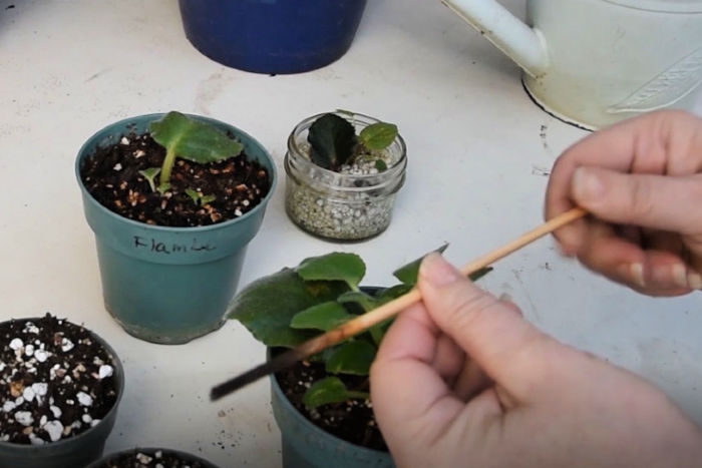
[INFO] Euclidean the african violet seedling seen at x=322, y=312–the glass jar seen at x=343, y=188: 8.4 inches
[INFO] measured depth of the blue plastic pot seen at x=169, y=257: 30.7 inches
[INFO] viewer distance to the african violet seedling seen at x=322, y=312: 26.8 inches
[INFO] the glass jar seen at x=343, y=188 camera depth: 34.9 inches
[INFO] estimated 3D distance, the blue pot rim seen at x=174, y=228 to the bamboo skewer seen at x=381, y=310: 7.0 inches
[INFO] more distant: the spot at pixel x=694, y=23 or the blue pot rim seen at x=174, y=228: the spot at pixel x=694, y=23
